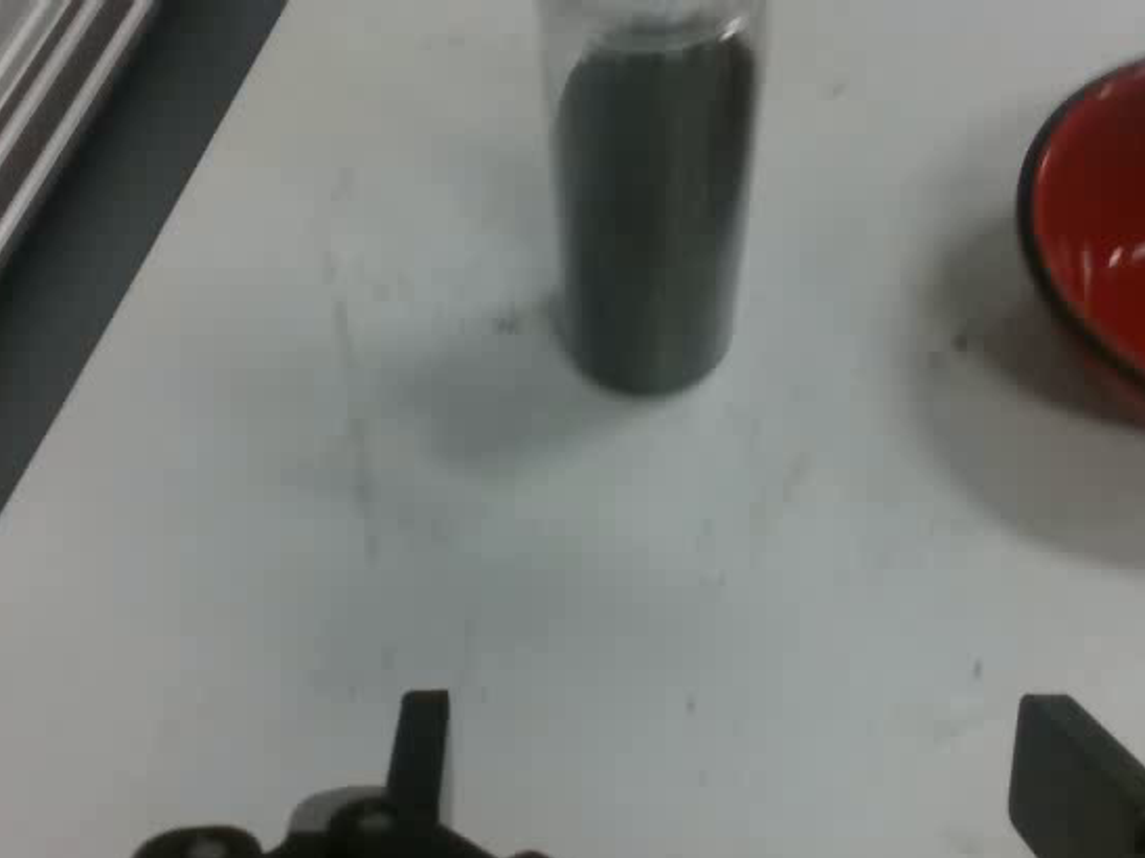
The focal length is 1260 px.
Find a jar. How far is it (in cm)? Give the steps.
Location: (656, 197)
Endpoints: (555, 198), (746, 198)
Size in the image = 746 - 555 = 191 px
Physical size ≈ 5.9 cm
Distance from the camera = focal length · physical size / size in the image = 1260 · 5.9 / 191 = 38.9 cm
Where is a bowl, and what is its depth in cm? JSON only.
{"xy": [1110, 229], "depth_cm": 46.3}
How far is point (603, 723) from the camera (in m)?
0.408
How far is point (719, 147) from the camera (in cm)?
36.5
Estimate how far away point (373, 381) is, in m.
0.473
